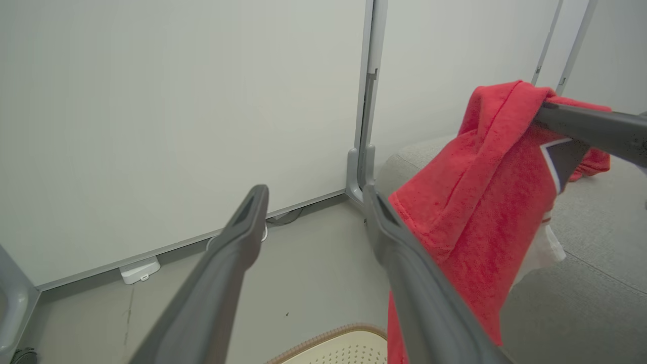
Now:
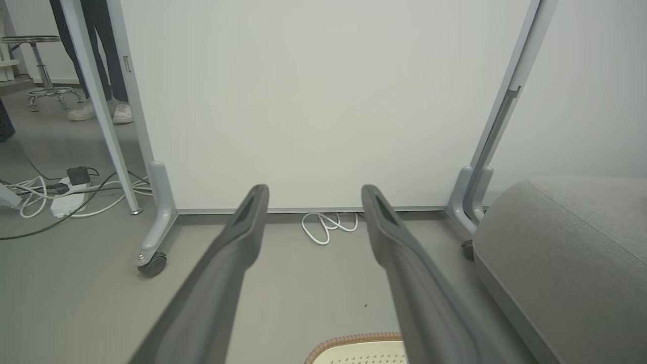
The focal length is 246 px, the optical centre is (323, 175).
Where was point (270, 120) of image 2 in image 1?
[123, 150]
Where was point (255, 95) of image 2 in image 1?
[92, 126]
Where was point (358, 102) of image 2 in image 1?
[225, 110]
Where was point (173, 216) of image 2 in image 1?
[32, 297]
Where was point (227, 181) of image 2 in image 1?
[92, 234]
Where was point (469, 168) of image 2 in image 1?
[354, 149]
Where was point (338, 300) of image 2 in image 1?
[259, 320]
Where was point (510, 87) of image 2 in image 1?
[369, 70]
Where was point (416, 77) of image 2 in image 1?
[279, 74]
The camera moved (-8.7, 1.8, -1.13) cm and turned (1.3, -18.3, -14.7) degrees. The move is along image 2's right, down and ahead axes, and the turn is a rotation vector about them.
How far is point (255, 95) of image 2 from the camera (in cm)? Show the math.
In image 1: (92, 126)
Lens distortion: too large to triangulate
Depth by eye: about 60.8 cm
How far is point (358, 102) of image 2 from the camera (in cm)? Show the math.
In image 1: (225, 110)
Lens distortion: small
With the camera's turn undone = (225, 110) rotated by (-1.3, 18.3, 14.7) degrees = (325, 108)
Disparity in x = 325 - 358 = -33 px
Pixels from centre = 325 - 323 = 2 px
Depth = (focal length * move right - pixels from centre * move ahead) / disparity = (246 * (-8.7) - 2 * (-1.13)) / (-33) = (-2140.2 - (-2.26)) / (-33) = -2137.94 / (-33) = 64.8 cm
